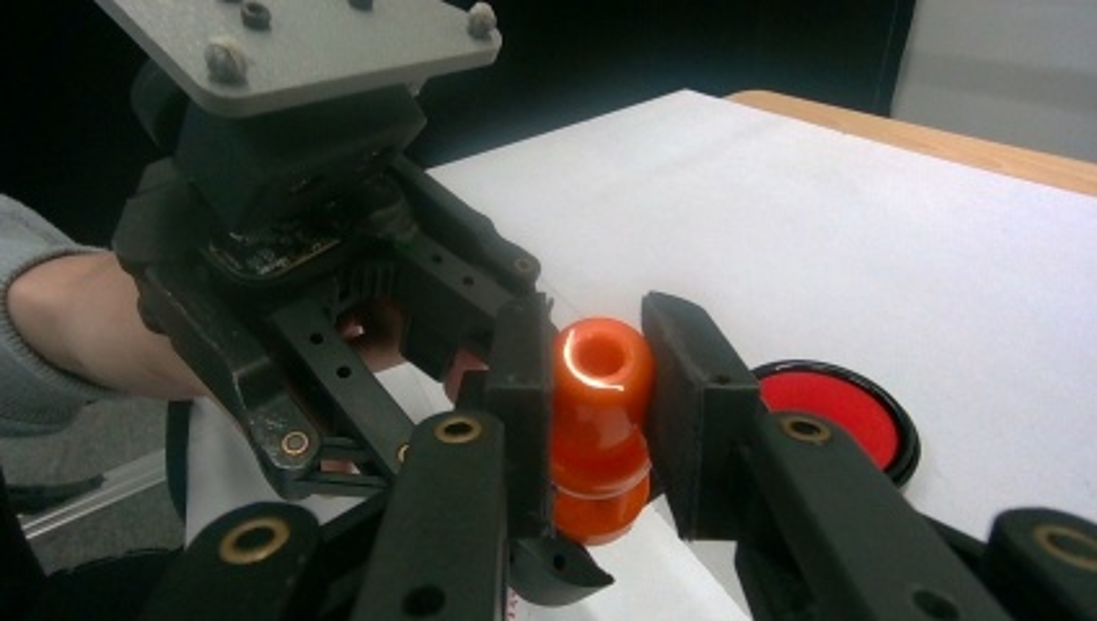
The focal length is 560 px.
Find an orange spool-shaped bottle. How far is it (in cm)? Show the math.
Pixel: (604, 366)
Endpoints: (598, 542), (605, 319)
Size in pixels = √((605 − 598)² + (542 − 319)²) = 223 px
Actual size ≈ 4.0 cm
Depth = focal length × actual size / size in pixels = 560 × 4.0 / 223 = 10.0 cm
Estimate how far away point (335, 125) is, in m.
0.10
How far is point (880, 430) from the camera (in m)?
0.20
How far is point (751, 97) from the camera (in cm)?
60.1
